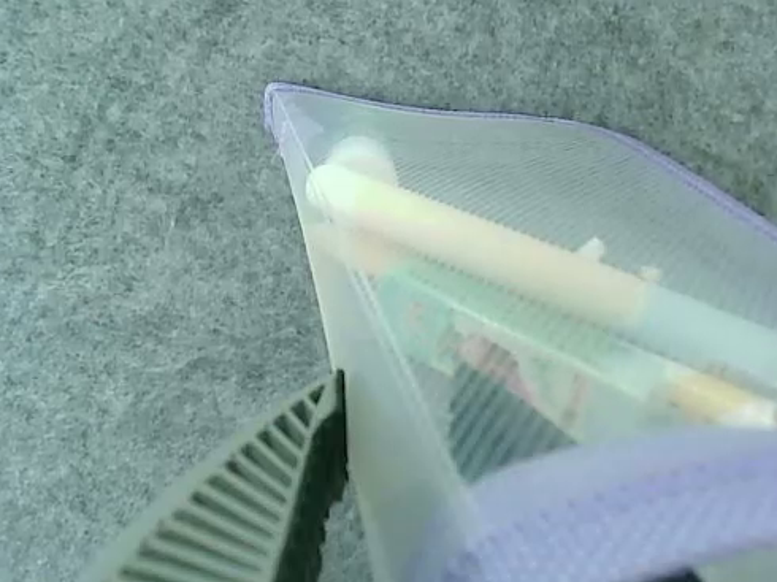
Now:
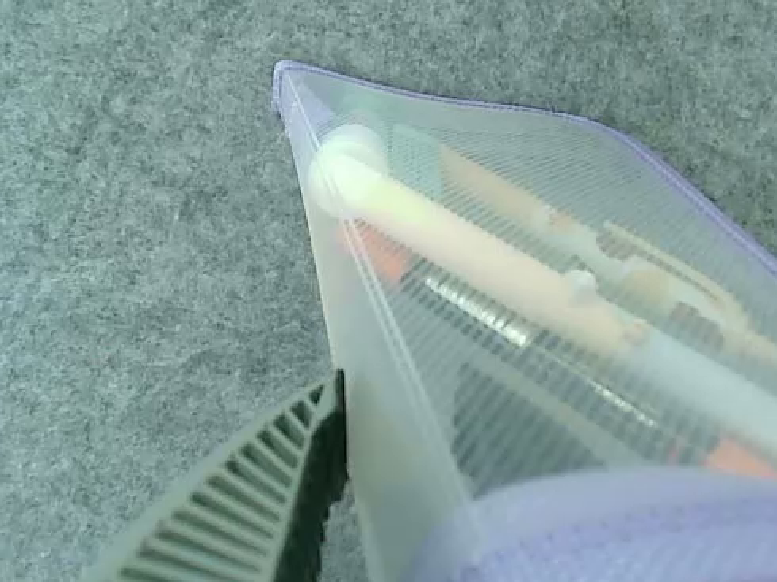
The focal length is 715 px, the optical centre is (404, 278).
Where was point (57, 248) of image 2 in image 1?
[54, 255]
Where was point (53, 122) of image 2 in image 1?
[49, 130]
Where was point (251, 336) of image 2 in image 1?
[247, 342]
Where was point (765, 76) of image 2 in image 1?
[756, 81]
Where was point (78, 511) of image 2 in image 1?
[75, 518]
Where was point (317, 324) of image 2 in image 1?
[314, 329]
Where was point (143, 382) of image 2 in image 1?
[140, 389]
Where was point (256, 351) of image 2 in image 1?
[252, 356]
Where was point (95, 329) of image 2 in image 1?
[92, 335]
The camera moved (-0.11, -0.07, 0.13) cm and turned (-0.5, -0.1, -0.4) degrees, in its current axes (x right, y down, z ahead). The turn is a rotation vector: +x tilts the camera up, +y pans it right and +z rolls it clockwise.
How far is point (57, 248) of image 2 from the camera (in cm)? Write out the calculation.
Match in image 1: (54, 255)
Lens distortion: small
With the camera's turn undone = (54, 255) rotated by (0.5, 0.1, 0.4) degrees = (56, 246)
Disparity in y = 246 - 248 = -2 px, too small to triangulate
Depth ~ 24.0 cm
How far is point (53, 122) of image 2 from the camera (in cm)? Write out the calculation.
Match in image 1: (49, 130)
Lens distortion: small
With the camera's turn undone = (49, 130) rotated by (0.5, 0.1, 0.4) degrees = (51, 121)
Disparity in x = 51 - 53 = -2 px, too small to triangulate
Depth ~ 23.5 cm
